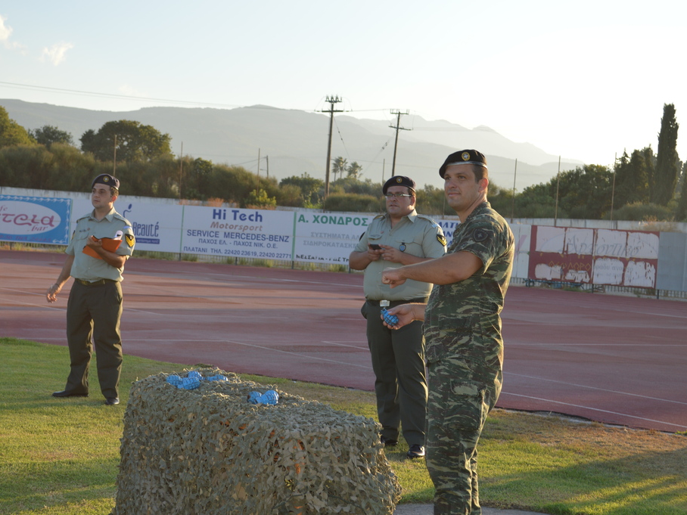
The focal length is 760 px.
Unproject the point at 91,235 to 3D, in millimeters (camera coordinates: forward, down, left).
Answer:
(7329, -213, 2446)

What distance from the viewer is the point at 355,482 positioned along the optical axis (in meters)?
3.22

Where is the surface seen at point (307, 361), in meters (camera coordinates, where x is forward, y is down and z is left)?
(11.07, 1.52, 0.53)

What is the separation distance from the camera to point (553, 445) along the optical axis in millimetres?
7027

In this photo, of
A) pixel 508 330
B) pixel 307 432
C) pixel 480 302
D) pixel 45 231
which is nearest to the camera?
pixel 307 432

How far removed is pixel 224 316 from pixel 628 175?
176 feet

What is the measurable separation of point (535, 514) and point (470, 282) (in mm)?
2112

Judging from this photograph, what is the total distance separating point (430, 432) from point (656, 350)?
41.6 ft

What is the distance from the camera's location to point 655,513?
517 centimetres

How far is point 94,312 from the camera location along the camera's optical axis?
7395 mm

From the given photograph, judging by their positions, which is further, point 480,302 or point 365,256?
point 365,256

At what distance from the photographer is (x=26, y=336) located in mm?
11942

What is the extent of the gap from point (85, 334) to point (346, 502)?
5.12 meters

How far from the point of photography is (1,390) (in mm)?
7687

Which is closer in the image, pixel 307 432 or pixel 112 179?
pixel 307 432

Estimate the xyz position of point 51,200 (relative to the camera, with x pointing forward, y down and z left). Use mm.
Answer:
(35009, -2674, 13600)

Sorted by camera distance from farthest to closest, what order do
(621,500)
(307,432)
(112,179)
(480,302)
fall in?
(112,179)
(621,500)
(480,302)
(307,432)

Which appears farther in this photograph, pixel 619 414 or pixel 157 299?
pixel 157 299

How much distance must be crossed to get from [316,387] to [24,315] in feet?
25.2

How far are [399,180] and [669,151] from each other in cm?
5841

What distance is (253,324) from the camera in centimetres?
1503

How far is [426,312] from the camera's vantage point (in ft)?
12.8

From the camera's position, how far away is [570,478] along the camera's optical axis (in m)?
5.96
